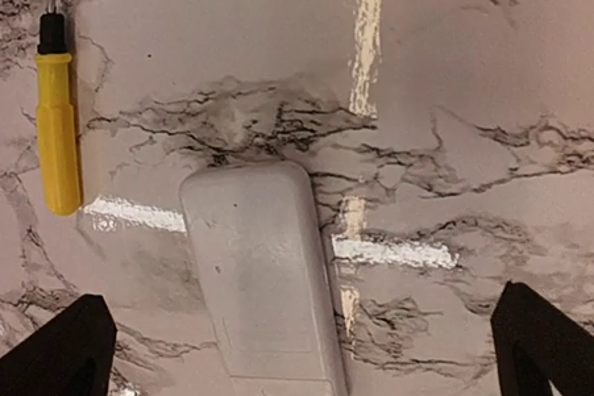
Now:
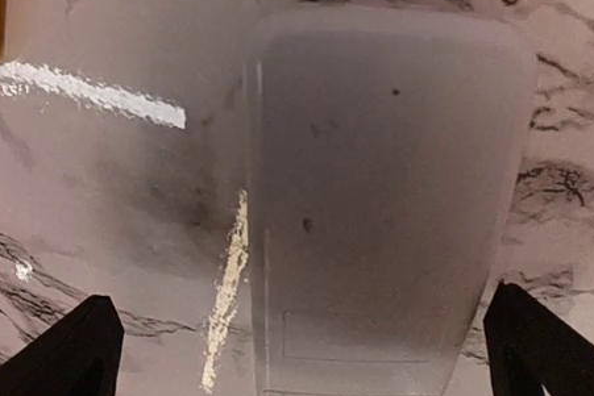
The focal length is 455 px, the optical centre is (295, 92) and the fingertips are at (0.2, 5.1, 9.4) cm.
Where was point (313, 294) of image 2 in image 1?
[232, 307]
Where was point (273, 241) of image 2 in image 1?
[206, 279]
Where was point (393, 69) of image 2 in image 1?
[232, 195]
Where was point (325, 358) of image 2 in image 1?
[254, 351]
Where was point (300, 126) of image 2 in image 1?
[202, 224]
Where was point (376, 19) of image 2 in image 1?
[226, 172]
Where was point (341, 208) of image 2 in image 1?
[228, 260]
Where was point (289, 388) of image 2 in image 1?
[242, 374]
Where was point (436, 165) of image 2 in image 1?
[263, 236]
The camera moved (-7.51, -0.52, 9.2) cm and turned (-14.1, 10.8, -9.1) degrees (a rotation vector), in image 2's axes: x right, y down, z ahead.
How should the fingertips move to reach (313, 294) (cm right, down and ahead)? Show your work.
Match in image 1: (232, 307)
Lens distortion: too large to triangulate
Estimated depth ≈ 9.1 cm
Right of the camera ≈ 0.4 cm
Down from the camera ≈ 4.3 cm
From the fingertips = (right, down, depth) − fingertips = (0.4, 4.3, 9.1) − (0.2, 5.1, 9.4) = (0.2, -0.8, -0.3) cm
Between the fingers? yes
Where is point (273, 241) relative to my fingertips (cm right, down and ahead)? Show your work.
Match in image 1: (206, 279)
Lens distortion: too large to triangulate
Estimated depth ≈ 8.7 cm
Right of the camera = (x − centre x) × depth / focal length = (273 − 295) × 8.7 / 455 = -0.4 cm
Down from the camera = (y − centre y) × depth / focal length = (241 − 92) × 8.7 / 455 = 2.8 cm
From the fingertips = (right, down, depth) − fingertips = (-0.4, 2.8, 8.7) − (0.2, 5.1, 9.4) = (-0.6, -2.3, -0.7) cm
Between the fingers? no
